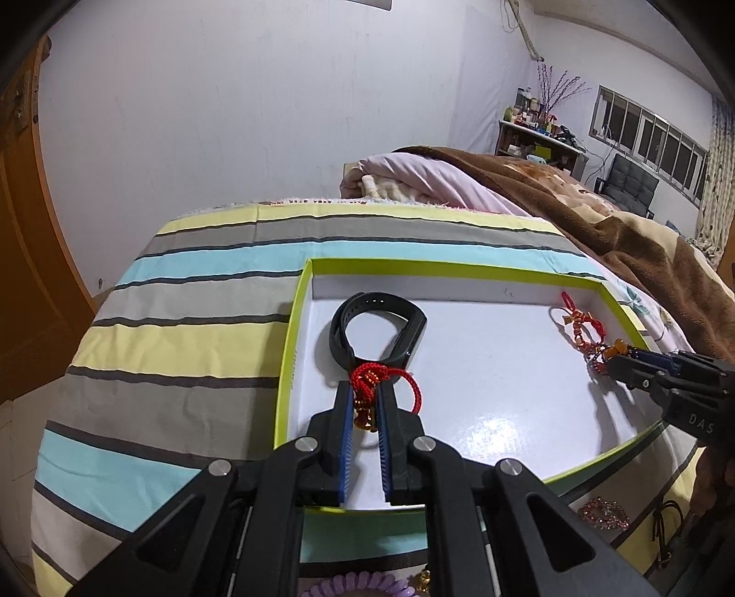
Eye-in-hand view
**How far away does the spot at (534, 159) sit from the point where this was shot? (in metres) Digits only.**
1.673

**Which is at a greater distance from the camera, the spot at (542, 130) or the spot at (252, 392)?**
spot at (542, 130)

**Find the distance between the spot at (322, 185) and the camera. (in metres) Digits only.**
1.225

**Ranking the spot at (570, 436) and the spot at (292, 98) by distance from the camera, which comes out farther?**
spot at (292, 98)

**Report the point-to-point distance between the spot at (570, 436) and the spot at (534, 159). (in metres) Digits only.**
2.361

